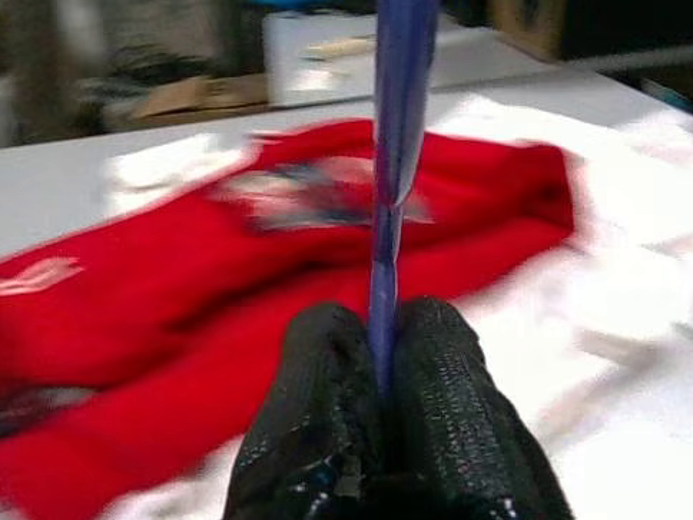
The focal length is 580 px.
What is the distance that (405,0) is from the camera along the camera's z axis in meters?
0.065

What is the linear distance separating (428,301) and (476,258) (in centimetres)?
20.0

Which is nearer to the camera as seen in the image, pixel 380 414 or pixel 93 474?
pixel 380 414

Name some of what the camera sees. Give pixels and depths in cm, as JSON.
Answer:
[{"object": "purple rod", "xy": [398, 112], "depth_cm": 7.1}]

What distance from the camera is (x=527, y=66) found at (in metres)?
0.758

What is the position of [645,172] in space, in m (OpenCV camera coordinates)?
(0.211, -0.061, 0.425)

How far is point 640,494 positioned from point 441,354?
193mm

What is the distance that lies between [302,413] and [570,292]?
254mm

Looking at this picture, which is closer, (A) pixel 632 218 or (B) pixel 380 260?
(B) pixel 380 260

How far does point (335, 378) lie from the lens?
70mm

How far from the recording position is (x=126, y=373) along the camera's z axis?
0.214m

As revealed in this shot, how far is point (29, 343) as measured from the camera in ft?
0.707

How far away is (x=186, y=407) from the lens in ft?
0.672

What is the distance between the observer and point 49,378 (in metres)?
0.207

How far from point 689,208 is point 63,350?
371 millimetres

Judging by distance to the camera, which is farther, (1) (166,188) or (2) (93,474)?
(1) (166,188)

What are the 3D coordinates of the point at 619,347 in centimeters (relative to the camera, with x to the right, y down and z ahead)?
(12.3, 4.0, 26.9)

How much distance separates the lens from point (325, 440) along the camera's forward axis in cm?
6.0
